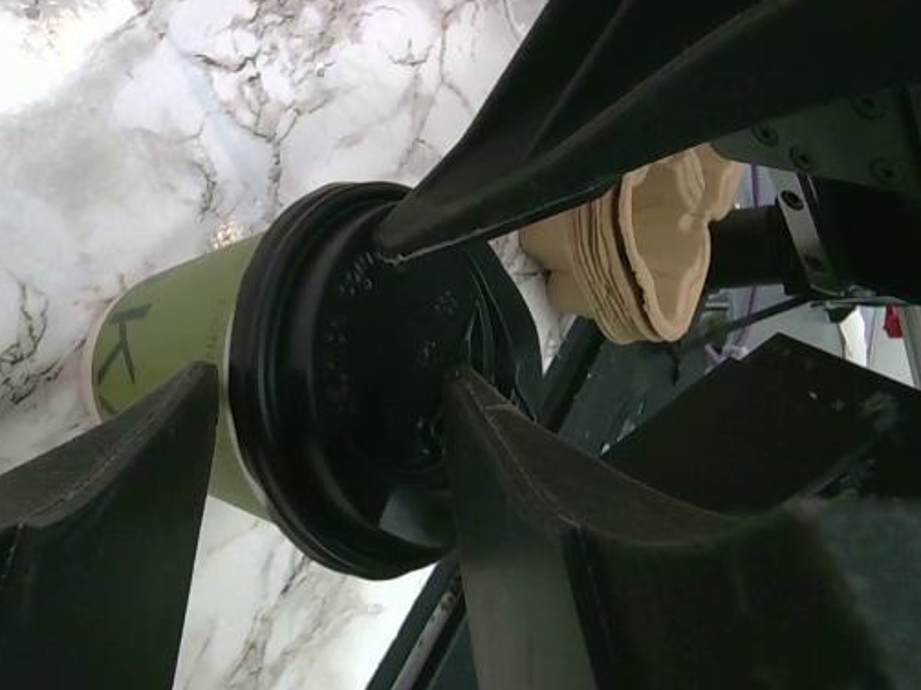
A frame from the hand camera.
The side offset from the fingertips to the olive-green paper cup near column 156, row 352 works out to 0.05 m left.
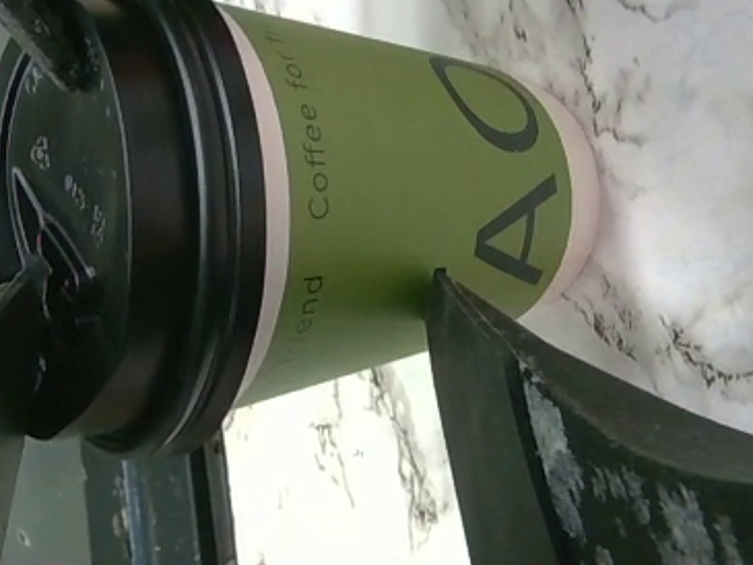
The side offset from the fingertips to the takeout coffee near column 409, row 215 works out to 0.03 m right.
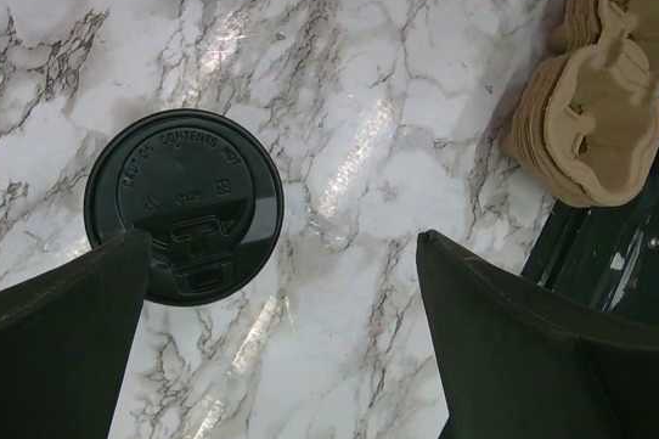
The side offset from the fingertips to the round black lid near column 184, row 203 works out to 0.05 m left.
